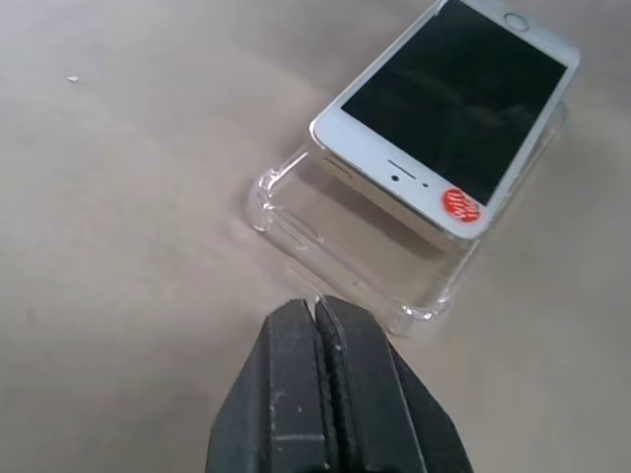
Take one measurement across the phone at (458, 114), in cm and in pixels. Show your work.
Real span ≈ 5.4 cm
Edge pixels: (376, 59), (526, 160)
Span in pixels = √((526 - 376)² + (160 - 59)²) = 181 px
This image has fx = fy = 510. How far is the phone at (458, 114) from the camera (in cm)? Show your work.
Depth = focal length × real span / span in pixels = 510 × 5.4 / 181 = 15.2 cm
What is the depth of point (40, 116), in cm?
13.2
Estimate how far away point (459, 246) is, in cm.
13.1
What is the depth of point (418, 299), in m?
0.132
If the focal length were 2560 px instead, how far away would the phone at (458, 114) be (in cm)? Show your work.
Depth = focal length × real span / span in pixels = 2560 × 5.4 / 181 = 76.4 cm
